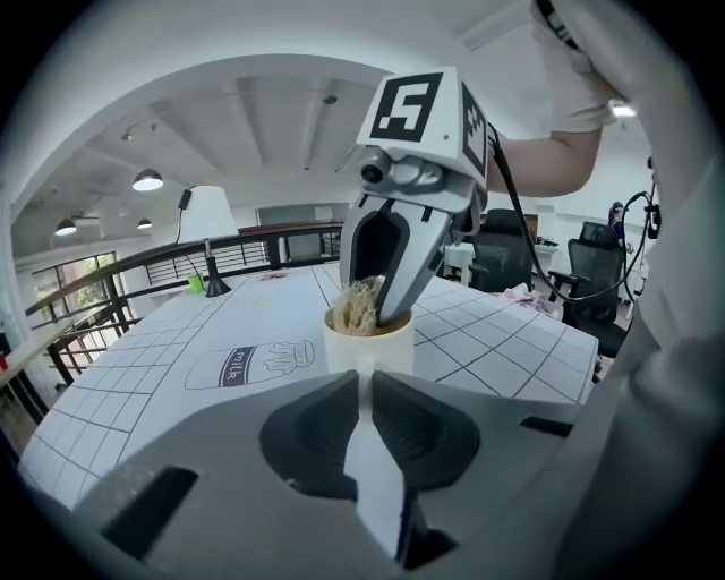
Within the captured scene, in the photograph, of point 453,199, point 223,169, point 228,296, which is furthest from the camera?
point 223,169

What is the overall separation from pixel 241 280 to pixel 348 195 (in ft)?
19.94

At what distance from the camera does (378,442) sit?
0.12 metres

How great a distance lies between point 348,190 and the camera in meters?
5.67

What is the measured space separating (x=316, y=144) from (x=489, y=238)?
4748 millimetres

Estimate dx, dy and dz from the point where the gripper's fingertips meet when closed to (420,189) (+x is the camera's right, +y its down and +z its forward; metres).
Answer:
(0.034, -0.124, 0.001)

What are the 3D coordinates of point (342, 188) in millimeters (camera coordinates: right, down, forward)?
(-701, -3513, 5551)

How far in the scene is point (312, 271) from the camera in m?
0.74

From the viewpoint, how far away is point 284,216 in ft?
17.35

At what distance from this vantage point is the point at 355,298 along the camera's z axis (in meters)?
0.14

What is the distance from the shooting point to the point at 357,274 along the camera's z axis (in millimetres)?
162

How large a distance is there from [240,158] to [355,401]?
5.99 m

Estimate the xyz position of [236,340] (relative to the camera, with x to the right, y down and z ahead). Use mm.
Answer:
(-227, 95, 260)

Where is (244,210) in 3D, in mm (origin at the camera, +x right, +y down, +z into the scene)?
(-3751, -2461, 4526)

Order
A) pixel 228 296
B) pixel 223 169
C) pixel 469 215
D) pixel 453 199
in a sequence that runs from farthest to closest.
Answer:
pixel 223 169
pixel 228 296
pixel 469 215
pixel 453 199

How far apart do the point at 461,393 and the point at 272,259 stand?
1.04m

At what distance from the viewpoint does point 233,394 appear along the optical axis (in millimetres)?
156

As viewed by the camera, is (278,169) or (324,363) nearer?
(324,363)

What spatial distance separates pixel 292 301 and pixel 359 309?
343 millimetres

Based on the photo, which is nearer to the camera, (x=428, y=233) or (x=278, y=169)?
(x=428, y=233)

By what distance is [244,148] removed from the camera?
10.319ft

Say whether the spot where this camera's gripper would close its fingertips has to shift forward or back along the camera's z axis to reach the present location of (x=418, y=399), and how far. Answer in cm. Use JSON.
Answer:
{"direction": "back", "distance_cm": 4.3}

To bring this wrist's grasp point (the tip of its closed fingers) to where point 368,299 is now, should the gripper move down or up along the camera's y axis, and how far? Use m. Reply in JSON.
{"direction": "up", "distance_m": 0.044}

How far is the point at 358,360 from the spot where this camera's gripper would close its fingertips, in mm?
16

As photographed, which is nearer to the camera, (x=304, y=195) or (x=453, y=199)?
(x=453, y=199)

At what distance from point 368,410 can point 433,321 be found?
24.3cm

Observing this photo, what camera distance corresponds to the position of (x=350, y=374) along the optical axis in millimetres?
106
